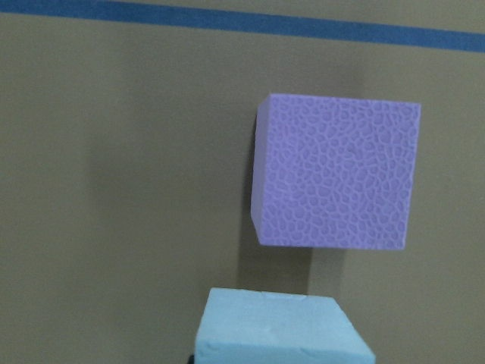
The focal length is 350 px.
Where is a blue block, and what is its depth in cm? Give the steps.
Location: (277, 329)
Edge pixels: (199, 326), (353, 326)
Size in the image = 353 - 199 = 154 px
True size ≈ 5.9 cm
Distance from the camera = focal length × true size / size in the image = 350 × 5.9 / 154 = 13.4 cm
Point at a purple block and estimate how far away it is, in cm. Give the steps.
Location: (337, 181)
Edge pixels: (329, 247), (339, 98)
Size in the image = √((339 - 329)² + (247 - 98)²) = 149 px
True size ≈ 6.0 cm
Distance from the camera = focal length × true size / size in the image = 350 × 6.0 / 149 = 14.1 cm
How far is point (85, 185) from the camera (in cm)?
19.5
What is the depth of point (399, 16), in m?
0.190
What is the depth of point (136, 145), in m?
0.193
